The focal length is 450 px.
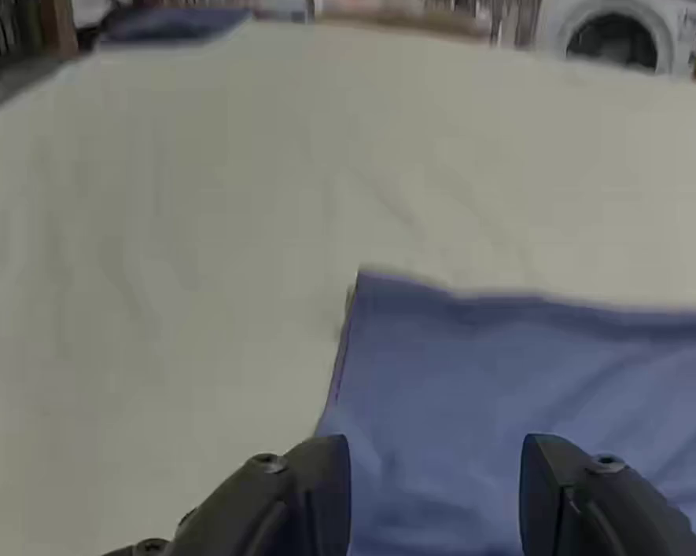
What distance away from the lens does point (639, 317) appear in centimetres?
28.9

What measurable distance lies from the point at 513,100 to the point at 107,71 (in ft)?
2.27

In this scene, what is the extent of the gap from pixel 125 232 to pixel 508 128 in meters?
0.45

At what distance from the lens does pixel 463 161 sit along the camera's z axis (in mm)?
453

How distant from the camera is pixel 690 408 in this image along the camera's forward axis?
0.23 m

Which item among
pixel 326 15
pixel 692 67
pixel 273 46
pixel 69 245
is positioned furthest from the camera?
pixel 326 15

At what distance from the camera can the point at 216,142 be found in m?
0.47

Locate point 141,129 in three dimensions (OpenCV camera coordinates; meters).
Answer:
(-0.259, -0.174, 0.498)

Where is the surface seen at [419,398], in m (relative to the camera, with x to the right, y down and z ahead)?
(0.041, 0.072, 0.257)

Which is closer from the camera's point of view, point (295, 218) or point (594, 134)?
point (295, 218)

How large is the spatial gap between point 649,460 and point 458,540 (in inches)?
5.05

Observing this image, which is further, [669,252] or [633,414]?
[669,252]

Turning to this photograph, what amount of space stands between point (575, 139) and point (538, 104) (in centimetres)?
11.6

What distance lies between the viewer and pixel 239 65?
2.211 ft

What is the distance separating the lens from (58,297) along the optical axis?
30.4 centimetres

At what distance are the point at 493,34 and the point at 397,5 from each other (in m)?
0.48

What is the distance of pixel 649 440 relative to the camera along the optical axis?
8.81 inches

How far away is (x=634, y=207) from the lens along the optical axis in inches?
15.58

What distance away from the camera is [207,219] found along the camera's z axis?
0.37 meters

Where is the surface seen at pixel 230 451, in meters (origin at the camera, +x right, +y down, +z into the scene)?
(-0.066, 0.095, 0.232)

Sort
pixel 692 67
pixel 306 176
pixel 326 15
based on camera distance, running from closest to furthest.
pixel 306 176 → pixel 692 67 → pixel 326 15

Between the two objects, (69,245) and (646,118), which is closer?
(69,245)

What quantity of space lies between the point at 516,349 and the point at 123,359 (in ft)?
0.84
